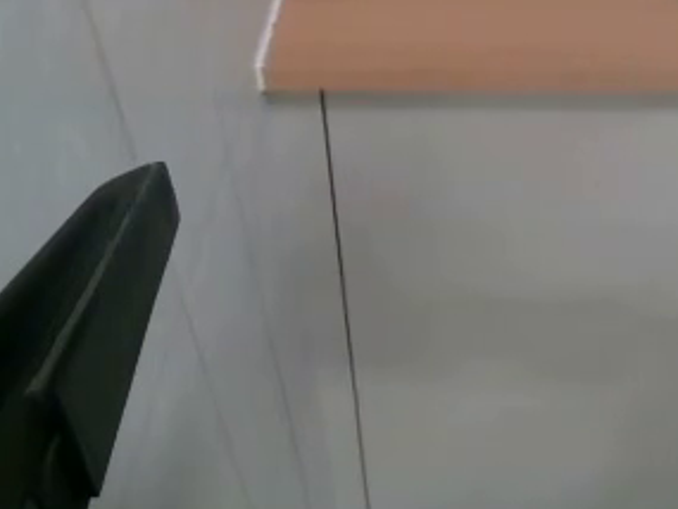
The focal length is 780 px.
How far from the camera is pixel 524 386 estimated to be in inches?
27.67

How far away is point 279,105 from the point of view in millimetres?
486

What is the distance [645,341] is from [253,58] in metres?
0.404

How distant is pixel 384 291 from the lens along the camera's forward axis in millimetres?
602

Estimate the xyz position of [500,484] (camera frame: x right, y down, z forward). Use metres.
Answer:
(0.178, 0.252, 0.858)

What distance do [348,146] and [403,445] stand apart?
0.404 meters

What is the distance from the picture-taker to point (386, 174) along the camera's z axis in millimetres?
510

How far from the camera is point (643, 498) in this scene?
2.894 ft

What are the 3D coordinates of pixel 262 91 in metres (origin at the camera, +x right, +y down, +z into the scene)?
(-0.046, -0.099, 0.473)

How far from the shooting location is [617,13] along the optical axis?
1.530ft

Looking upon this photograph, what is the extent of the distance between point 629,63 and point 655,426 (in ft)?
1.461

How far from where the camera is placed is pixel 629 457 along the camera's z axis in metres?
0.802

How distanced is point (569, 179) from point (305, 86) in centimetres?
18.4

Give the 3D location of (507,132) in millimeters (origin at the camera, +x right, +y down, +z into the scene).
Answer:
(105, -77, 478)

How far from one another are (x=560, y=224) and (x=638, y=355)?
0.192 meters

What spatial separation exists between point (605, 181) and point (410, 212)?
5.22 inches

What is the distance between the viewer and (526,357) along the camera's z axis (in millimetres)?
665

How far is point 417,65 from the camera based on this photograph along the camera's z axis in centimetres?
44.4
